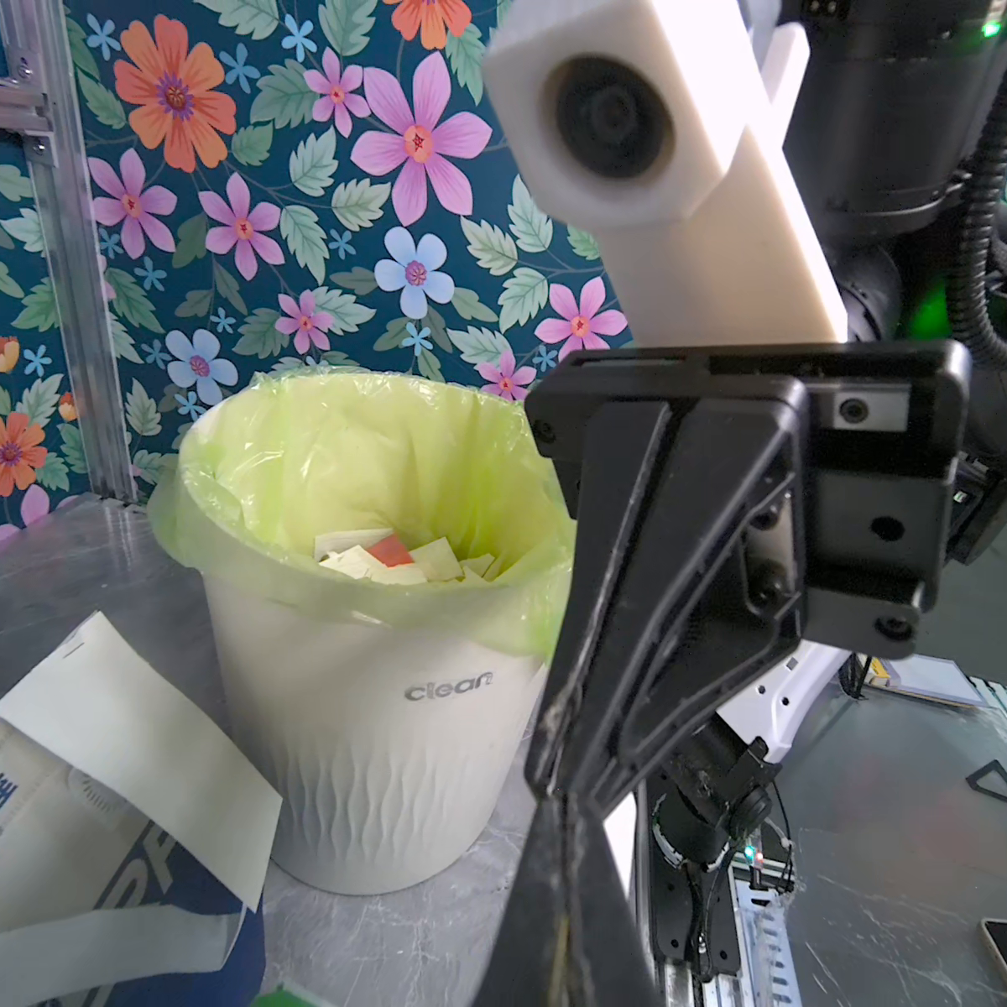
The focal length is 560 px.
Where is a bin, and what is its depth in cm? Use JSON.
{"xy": [382, 683], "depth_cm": 29.9}
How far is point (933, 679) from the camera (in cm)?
80.6
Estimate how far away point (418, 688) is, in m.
0.31
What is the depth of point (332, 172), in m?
0.58
